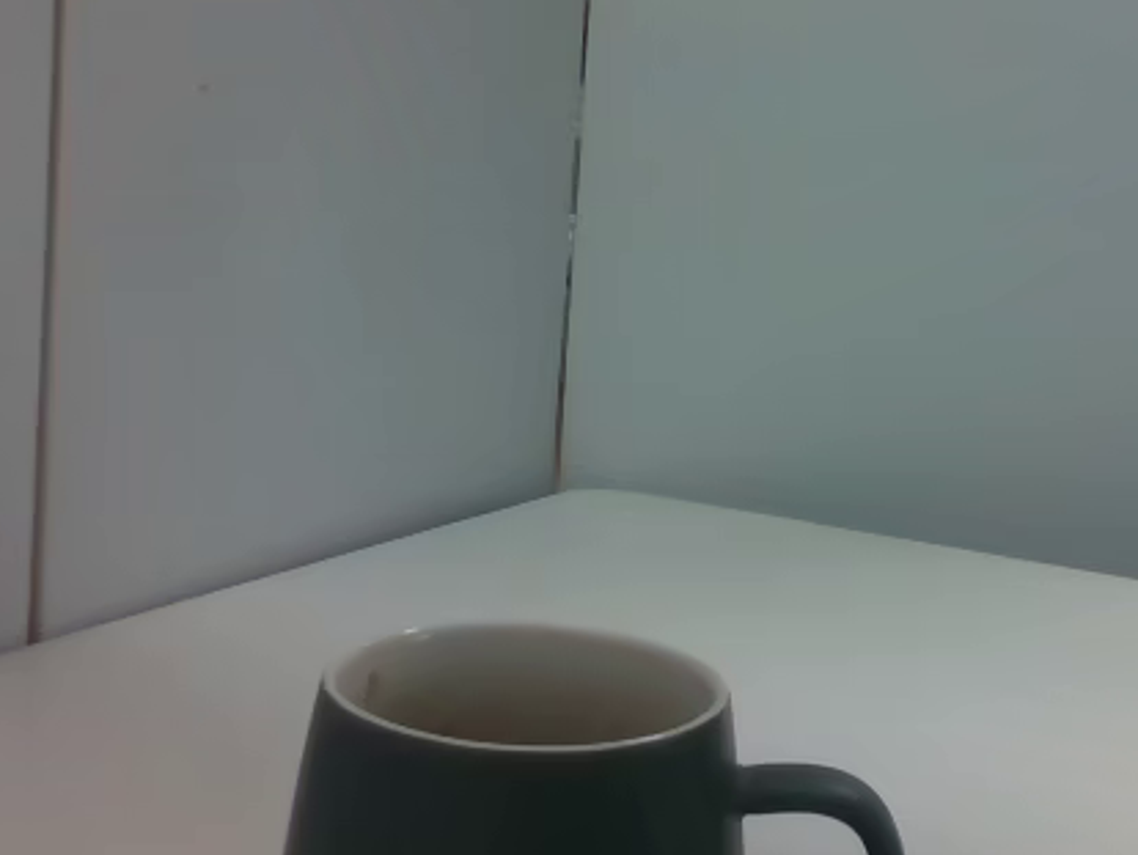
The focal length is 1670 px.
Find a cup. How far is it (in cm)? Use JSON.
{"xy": [553, 793], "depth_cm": 28.8}
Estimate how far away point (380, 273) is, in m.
0.780
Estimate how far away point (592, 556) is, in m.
0.806
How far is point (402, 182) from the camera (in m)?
0.787
